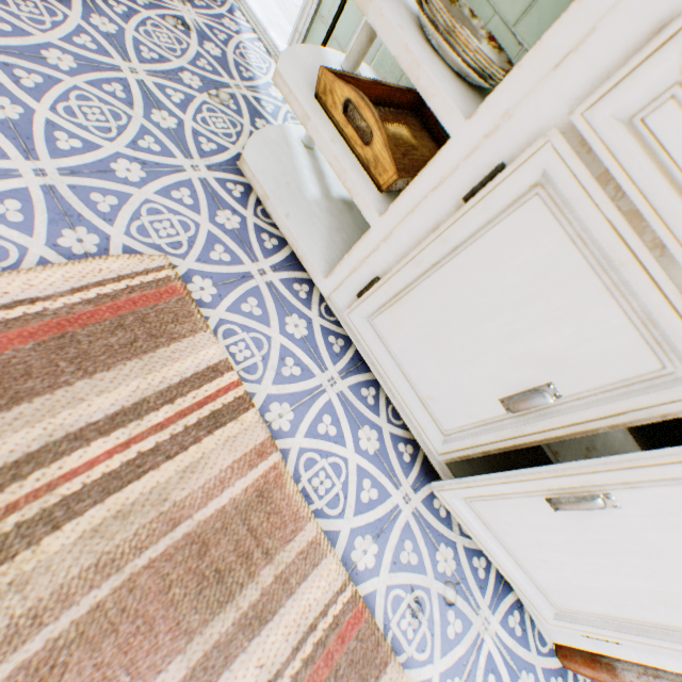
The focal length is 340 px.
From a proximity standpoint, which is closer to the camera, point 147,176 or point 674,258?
point 674,258

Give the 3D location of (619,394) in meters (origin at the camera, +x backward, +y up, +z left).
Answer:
(-0.69, -0.11, -0.57)

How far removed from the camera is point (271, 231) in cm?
127

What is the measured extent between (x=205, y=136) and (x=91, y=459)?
1174 millimetres

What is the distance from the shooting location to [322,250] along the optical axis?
47.3 inches

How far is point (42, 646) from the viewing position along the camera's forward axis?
0.56 metres

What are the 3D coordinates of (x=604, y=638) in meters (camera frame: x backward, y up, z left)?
(-0.91, -0.80, -0.71)

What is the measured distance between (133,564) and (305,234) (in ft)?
3.28

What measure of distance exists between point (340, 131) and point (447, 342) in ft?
2.22

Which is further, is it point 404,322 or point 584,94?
point 404,322

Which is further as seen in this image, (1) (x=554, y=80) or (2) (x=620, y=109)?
(1) (x=554, y=80)

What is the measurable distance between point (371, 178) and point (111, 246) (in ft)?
2.43

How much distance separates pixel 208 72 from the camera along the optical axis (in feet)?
4.78

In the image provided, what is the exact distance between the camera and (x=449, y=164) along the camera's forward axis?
0.76 meters

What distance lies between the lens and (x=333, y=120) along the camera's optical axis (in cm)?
99

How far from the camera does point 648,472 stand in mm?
626

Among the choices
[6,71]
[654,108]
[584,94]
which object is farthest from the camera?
[6,71]

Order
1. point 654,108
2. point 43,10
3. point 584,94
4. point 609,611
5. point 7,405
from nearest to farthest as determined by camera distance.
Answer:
point 654,108, point 584,94, point 7,405, point 609,611, point 43,10

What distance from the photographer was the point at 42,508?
63cm

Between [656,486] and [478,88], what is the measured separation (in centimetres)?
100

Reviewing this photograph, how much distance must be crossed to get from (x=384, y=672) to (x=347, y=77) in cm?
159

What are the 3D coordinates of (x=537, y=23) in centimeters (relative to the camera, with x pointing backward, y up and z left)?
(-110, 103, -64)

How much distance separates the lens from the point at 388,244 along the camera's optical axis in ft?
3.07
